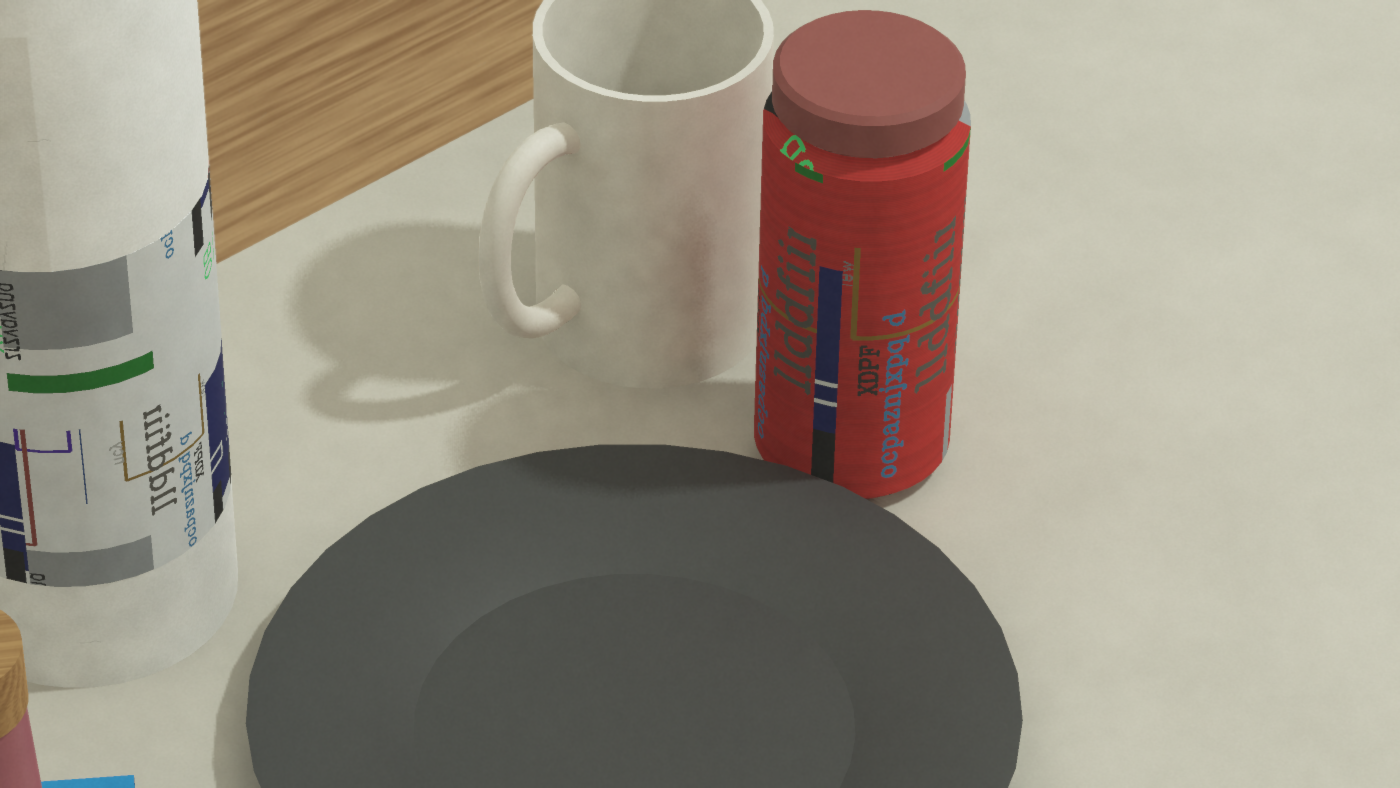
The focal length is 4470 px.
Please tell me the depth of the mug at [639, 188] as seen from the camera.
135 cm

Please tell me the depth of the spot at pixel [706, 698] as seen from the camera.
129 cm

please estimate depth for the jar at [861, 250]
129 cm

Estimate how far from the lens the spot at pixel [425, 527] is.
133 cm

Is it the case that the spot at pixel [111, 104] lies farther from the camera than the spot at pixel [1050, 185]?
no

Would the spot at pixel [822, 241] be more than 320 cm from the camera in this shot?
no

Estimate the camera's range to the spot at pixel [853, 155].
128 cm

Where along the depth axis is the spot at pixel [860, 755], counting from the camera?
127 cm

